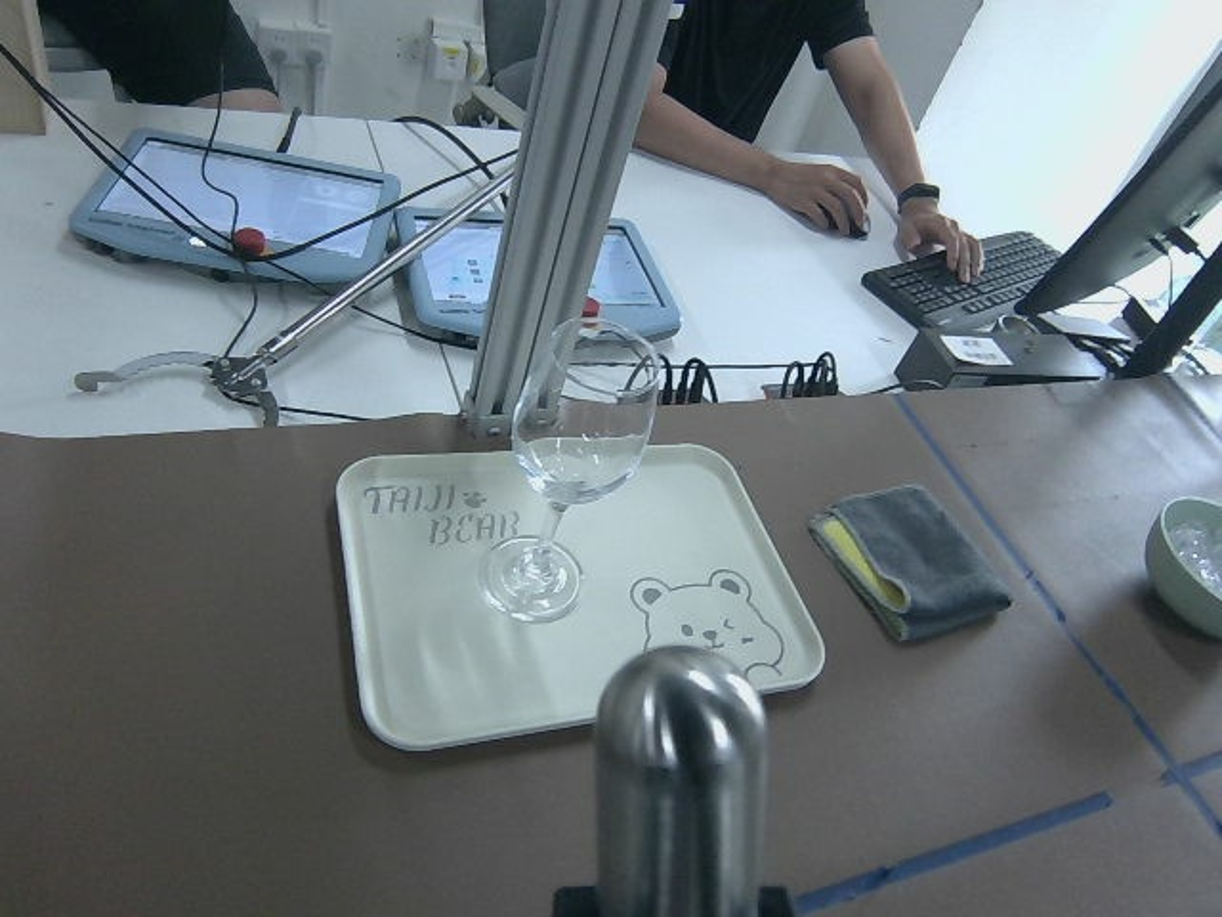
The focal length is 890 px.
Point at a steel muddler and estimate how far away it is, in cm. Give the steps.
Pixel: (682, 765)
Endpoints: (596, 781), (764, 781)
Size in pixels = 764 - 596 = 168 px
Real size ~ 2.7 cm
Distance from the camera = focal length * real size / size in pixels = 890 * 2.7 / 168 = 14.3 cm
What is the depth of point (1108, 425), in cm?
93.3
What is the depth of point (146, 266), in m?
0.886
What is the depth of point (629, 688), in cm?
14.3
